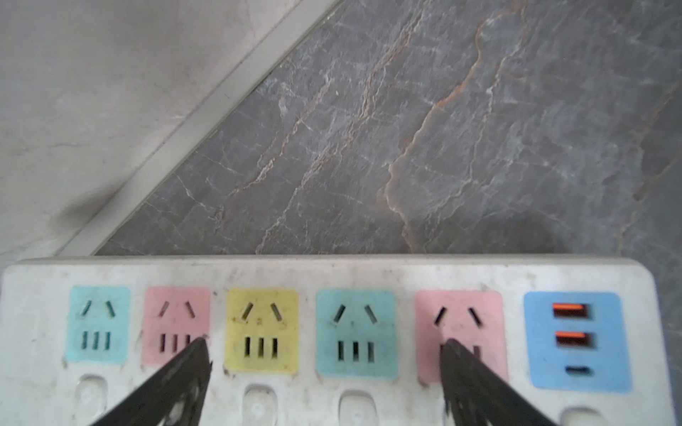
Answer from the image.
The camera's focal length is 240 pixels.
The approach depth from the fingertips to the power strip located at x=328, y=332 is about 1.0 centimeters.
